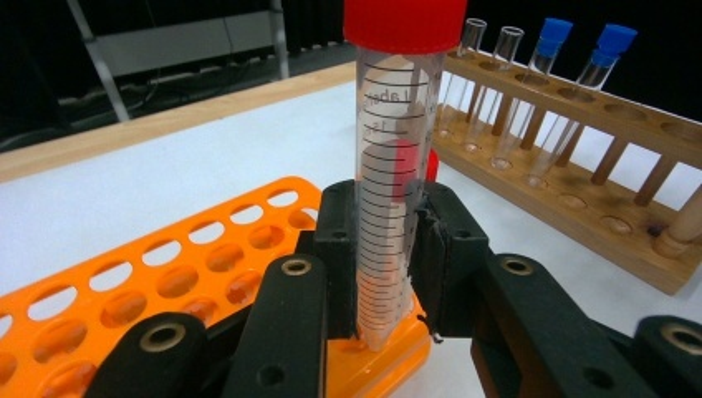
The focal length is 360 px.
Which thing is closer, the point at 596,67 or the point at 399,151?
the point at 399,151

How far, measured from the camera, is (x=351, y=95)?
0.420 meters

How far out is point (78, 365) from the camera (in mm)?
132

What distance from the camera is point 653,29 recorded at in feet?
2.068

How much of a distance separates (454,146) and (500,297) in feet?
0.851

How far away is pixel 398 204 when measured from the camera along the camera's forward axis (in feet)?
0.234

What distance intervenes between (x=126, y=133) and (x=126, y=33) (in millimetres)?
1281

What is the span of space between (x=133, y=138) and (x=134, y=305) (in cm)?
28.5

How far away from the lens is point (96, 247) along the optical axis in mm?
236

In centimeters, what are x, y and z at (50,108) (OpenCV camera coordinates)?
(-109.0, -33.0, 129.3)

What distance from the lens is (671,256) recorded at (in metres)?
0.216

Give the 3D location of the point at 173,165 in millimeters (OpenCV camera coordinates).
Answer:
(-153, -30, 309)

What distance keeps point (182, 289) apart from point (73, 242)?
0.137 meters

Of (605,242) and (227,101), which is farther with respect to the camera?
(227,101)

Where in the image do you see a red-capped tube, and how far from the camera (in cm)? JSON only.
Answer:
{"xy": [389, 191], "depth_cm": 6.9}

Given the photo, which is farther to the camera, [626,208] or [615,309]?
[626,208]

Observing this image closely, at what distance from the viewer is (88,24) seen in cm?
127.1

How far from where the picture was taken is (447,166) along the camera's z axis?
0.313 m
